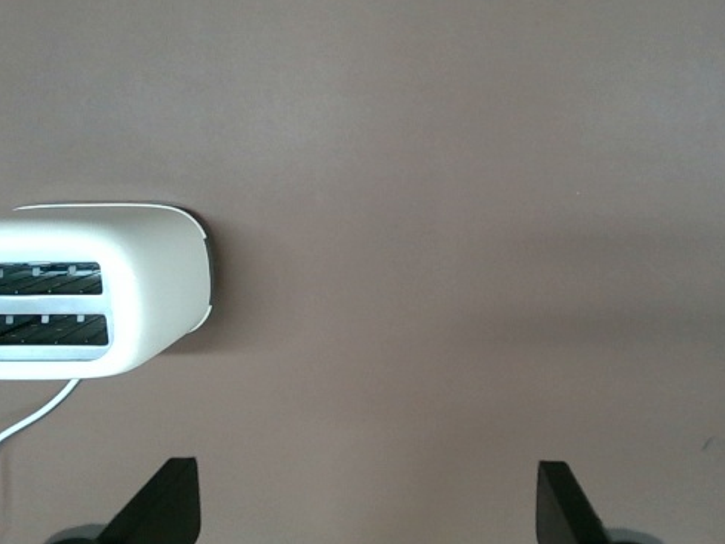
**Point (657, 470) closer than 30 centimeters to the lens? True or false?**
False

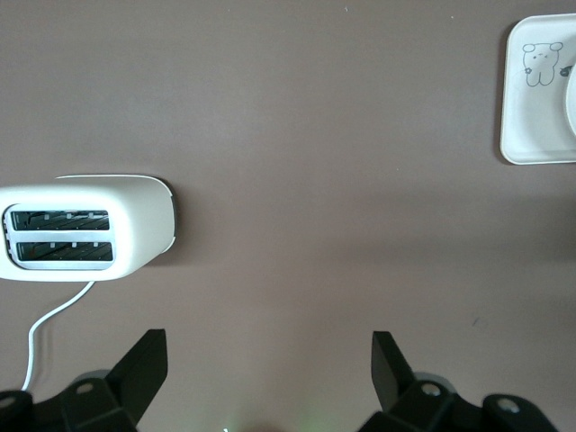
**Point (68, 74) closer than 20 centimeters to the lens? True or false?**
False

